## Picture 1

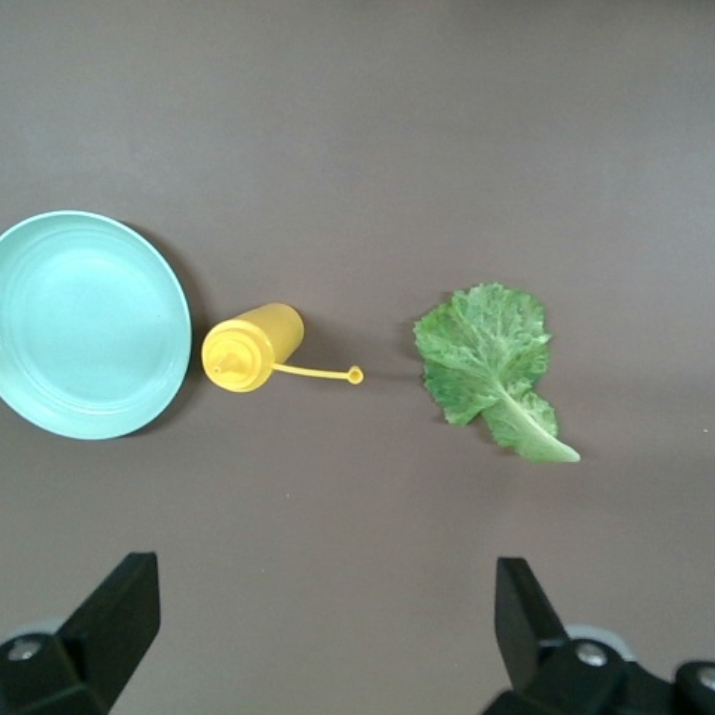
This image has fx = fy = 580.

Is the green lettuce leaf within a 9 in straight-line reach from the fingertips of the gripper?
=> no
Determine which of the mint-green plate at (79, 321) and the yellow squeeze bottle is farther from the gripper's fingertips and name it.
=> the mint-green plate
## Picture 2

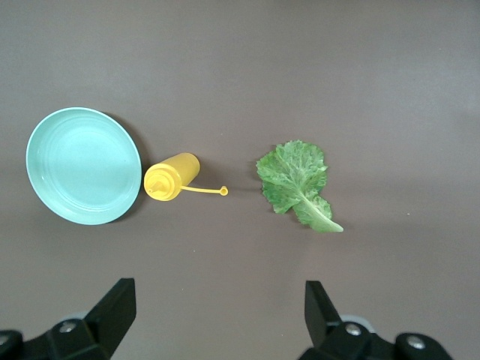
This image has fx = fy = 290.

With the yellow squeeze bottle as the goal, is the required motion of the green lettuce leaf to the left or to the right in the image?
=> left
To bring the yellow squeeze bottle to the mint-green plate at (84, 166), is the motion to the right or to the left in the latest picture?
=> left
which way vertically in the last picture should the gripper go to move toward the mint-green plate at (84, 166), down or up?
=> up
